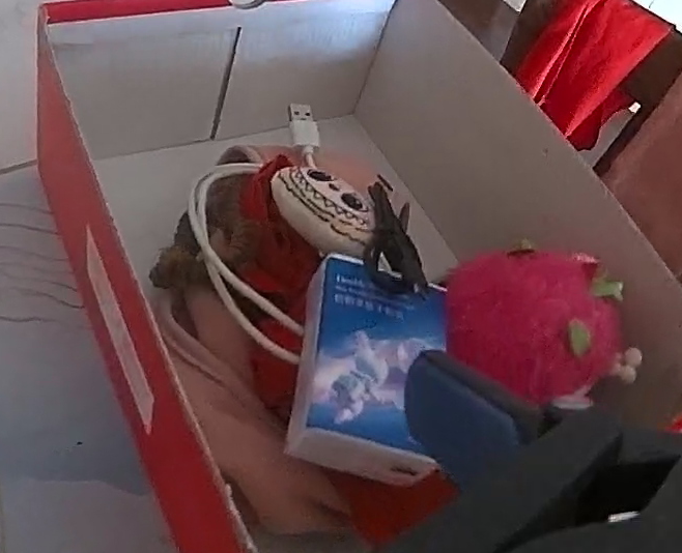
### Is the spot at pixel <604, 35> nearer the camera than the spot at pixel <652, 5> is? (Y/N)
Y

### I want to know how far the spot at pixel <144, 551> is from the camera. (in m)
Around 0.282 m

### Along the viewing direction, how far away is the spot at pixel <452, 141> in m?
Around 0.399 m

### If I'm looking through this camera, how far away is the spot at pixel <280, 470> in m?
Around 0.270 m

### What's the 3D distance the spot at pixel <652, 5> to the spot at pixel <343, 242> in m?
Around 1.753 m

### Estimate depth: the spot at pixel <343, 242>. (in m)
Around 0.288 m

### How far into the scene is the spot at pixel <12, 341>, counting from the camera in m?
Around 0.316 m

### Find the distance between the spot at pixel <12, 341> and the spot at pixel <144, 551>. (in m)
Around 0.110 m

